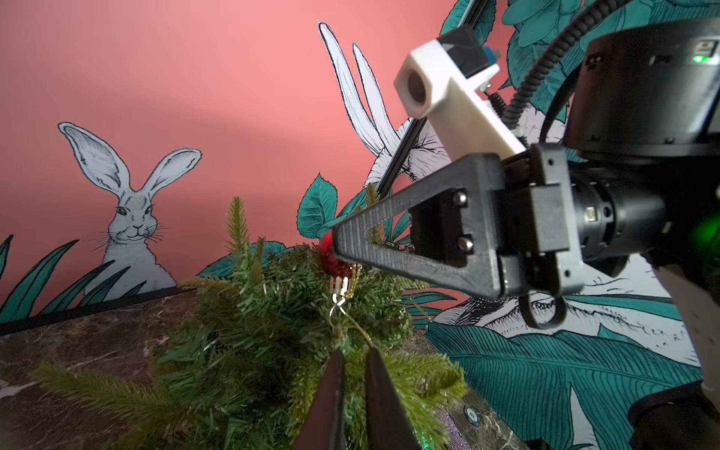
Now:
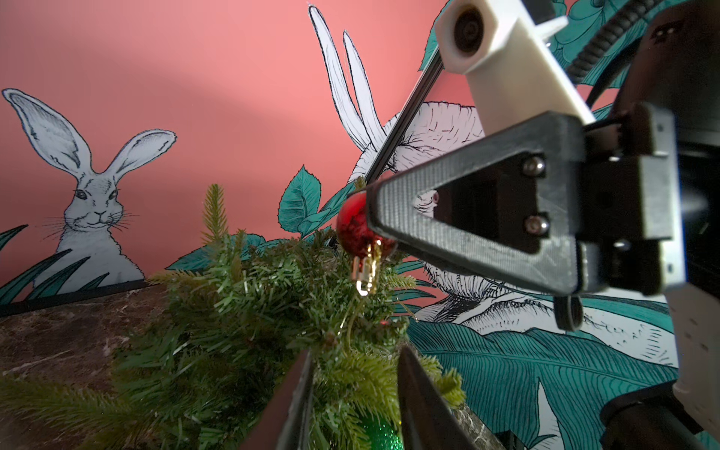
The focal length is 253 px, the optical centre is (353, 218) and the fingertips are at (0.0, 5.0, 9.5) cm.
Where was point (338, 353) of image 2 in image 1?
[345, 346]
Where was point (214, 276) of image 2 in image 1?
[236, 280]
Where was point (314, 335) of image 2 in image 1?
[325, 330]
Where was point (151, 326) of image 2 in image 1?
[185, 325]
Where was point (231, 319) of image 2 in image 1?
[253, 318]
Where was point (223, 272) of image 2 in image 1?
[244, 276]
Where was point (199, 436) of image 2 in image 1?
[227, 425]
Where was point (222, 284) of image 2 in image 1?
[244, 287]
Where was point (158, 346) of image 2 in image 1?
[191, 343]
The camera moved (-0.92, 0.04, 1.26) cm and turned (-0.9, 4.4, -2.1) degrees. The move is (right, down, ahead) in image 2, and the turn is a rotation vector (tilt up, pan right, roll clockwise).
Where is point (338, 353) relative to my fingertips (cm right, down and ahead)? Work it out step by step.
In image 1: (345, 346)
Lens distortion: small
With the camera's turn undone = (345, 346) rotated by (0.9, -4.4, 2.1) degrees = (321, 341)
Shift in x = 321 - 338 = -17 px
Pixels from centre = 321 - 353 = -32 px
Depth = (focal length * move right - pixels from centre * move ahead) / shift = (253 * (-0.92) - (-32) * 1.26) / (-17) = (-232.76 - (-40.32)) / (-17) = -192.44 / (-17) = 11.3 cm
Right of the camera: about -0.7 cm
Down from the camera: about 5.7 cm
Offset = (right, down, depth) - fingertips = (-0.7, 5.7, 11.3) - (0.0, 5.0, 9.5) = (-0.7, 0.7, 1.8) cm
Would closing now pinch that exact spot? maybe
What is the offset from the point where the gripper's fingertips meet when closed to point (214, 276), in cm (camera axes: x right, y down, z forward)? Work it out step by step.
In image 1: (236, 280)
Lens distortion: small
With the camera's turn undone = (236, 280) rotated by (0.9, -4.4, 2.1) degrees = (210, 273)
Shift in x = 210 - 214 = -4 px, too small to triangulate
Depth: about 14.6 cm
Right of the camera: about -8.1 cm
Down from the camera: about 3.2 cm
Offset = (right, down, depth) - fingertips = (-8.1, 3.2, 14.6) - (0.0, 5.0, 9.5) = (-8.1, -1.8, 5.1) cm
Would closing now pinch that exact spot? no
